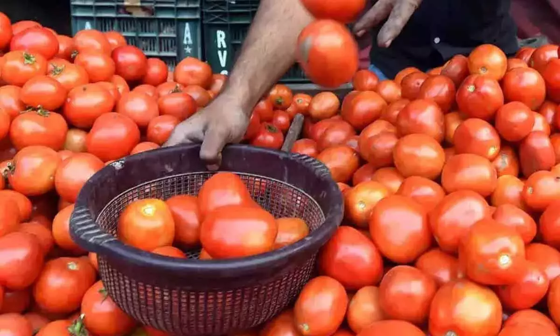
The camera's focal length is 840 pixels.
sensor-to-point (244, 222) distance (metres)	0.796
measured distance the ripe tomato at (241, 235) to point (514, 80) (metres)	0.418
the ripe tomato at (241, 235) depth (from camera) (metres)	0.786
lens-to-point (514, 80) distance (metres)	1.002
